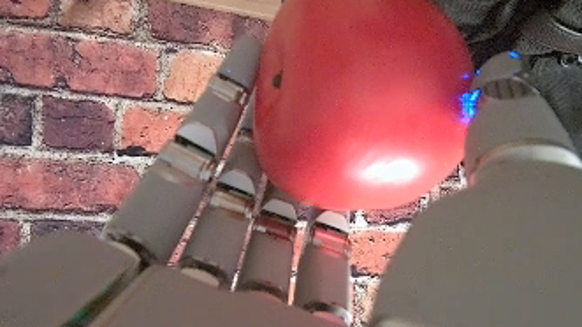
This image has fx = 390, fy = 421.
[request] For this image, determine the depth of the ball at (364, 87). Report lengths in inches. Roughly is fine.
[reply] Roughly 4 inches from the viewpoint.
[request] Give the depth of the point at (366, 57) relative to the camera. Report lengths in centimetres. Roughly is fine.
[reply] Close to 11 centimetres.
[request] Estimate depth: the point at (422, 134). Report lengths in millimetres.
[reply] The point at (422, 134) sits about 109 millimetres away.
